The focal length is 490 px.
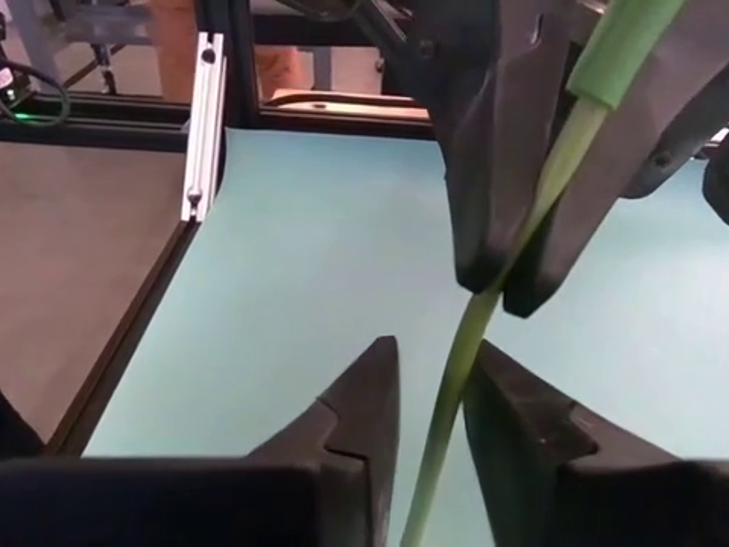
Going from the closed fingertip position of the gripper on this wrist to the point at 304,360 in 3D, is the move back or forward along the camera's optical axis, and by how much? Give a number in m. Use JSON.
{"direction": "forward", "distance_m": 0.169}

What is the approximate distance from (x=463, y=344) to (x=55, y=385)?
4.452 ft

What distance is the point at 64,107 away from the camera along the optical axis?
0.473 metres

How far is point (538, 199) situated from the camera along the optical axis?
72 millimetres

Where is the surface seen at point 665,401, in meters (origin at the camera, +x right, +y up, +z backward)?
(0.167, -0.071, -0.263)

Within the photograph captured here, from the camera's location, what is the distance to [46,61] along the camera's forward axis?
7.348 feet

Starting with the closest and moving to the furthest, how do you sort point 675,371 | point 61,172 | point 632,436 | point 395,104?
point 632,436 < point 675,371 < point 395,104 < point 61,172

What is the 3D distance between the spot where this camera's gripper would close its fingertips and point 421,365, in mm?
173

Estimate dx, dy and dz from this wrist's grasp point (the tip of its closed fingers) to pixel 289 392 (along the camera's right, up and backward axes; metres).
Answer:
(-0.055, -0.044, -0.153)

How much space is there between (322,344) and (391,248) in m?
0.096

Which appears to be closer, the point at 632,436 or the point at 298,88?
the point at 632,436

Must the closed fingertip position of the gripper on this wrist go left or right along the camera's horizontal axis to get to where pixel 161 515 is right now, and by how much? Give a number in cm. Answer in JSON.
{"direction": "left", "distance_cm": 3.0}

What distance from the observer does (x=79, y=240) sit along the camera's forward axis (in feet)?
5.300

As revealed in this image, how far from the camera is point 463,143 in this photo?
8.8cm

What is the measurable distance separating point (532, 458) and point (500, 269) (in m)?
0.028

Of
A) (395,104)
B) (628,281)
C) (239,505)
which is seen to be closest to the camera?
(239,505)

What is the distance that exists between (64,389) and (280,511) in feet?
4.467

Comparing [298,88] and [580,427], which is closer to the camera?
[580,427]

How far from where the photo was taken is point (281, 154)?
0.426m

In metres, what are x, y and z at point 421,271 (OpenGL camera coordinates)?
(0.039, 0.002, -0.334)

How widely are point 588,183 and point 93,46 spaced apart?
118.71 inches

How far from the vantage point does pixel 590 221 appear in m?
0.073

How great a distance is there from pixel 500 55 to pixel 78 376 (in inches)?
53.55

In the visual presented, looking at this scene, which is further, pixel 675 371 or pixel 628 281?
pixel 628 281

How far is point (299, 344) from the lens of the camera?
287 millimetres

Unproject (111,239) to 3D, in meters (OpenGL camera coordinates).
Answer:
(-0.820, 0.111, -1.628)

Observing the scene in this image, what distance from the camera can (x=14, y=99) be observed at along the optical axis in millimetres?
465
